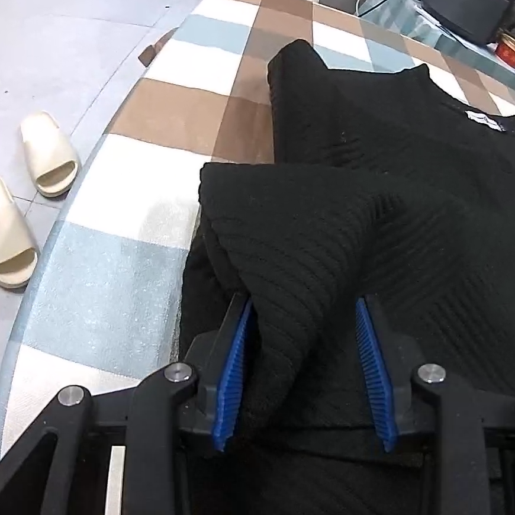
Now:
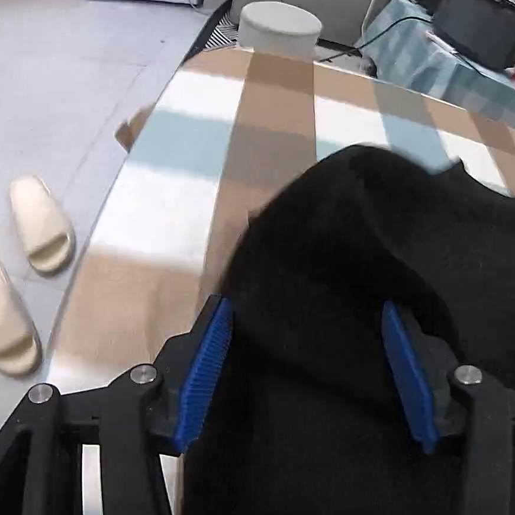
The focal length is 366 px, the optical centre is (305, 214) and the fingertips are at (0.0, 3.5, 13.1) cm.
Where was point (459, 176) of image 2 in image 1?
[423, 80]
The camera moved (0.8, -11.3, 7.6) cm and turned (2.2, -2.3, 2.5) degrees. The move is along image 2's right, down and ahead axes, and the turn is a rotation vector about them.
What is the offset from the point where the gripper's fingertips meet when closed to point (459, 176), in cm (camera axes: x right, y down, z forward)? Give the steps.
Match in image 1: (423, 80)
Lens distortion: too large to triangulate
Depth ≈ 29.5 cm
Right of the camera ≈ 13.3 cm
Down from the camera ≈ -3.3 cm
From the fingertips = (right, down, depth) − fingertips = (13.3, -3.3, 29.5) − (0.0, 3.5, 13.1) = (13.3, -6.8, 16.4) cm
Is that point where the fingertips would close? no
